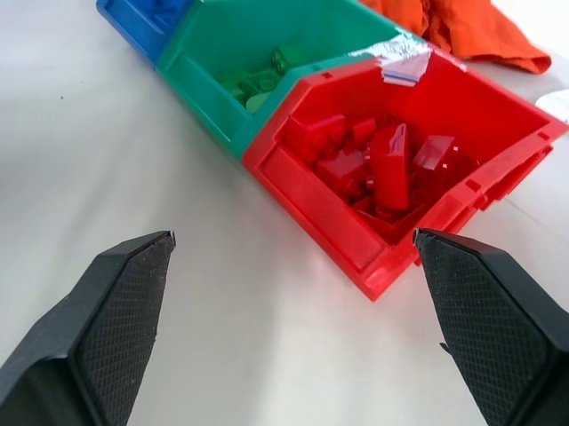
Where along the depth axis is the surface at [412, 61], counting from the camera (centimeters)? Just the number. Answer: 26.8
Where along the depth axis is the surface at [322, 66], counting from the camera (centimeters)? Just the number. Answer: 23.2
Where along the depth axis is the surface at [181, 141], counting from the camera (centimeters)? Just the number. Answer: 28.6
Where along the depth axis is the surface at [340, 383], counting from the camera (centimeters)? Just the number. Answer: 18.4
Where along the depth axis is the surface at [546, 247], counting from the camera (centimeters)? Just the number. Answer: 26.2
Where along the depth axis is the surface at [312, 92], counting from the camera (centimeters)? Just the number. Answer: 21.7
